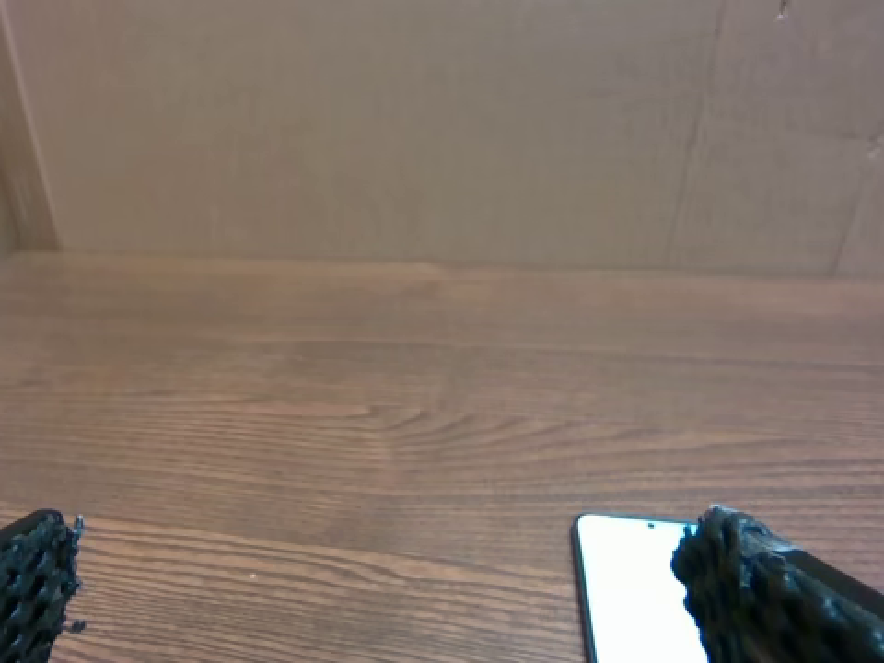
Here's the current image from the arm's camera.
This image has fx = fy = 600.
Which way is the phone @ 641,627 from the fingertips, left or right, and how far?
Close to 12 centimeters right.

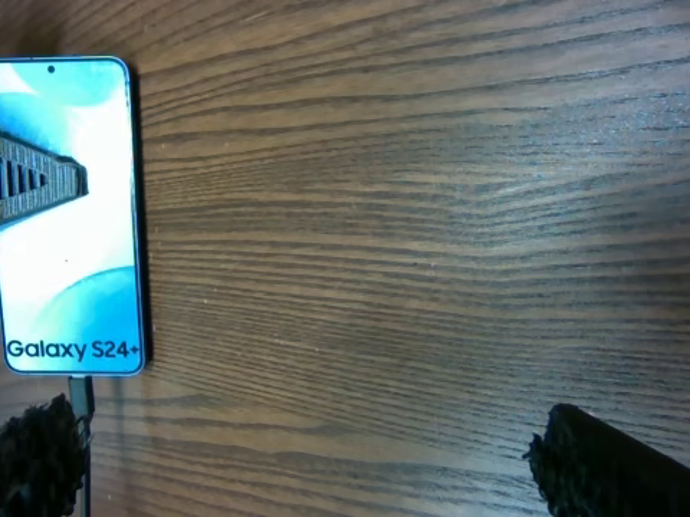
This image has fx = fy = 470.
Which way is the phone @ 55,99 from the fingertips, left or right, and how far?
Close to 13 centimeters left.

